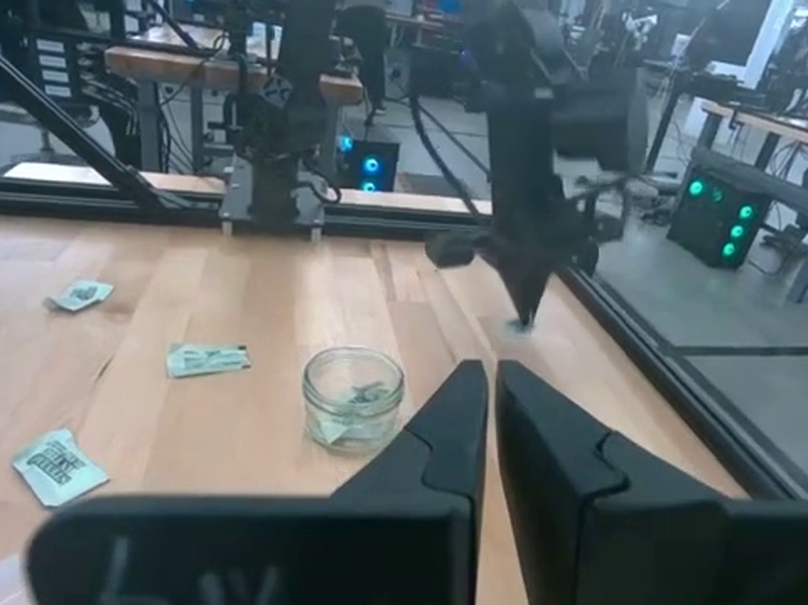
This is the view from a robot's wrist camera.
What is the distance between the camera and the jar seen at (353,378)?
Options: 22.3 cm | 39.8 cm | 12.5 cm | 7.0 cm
39.8 cm
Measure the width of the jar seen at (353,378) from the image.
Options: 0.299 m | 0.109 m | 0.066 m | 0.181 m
0.066 m
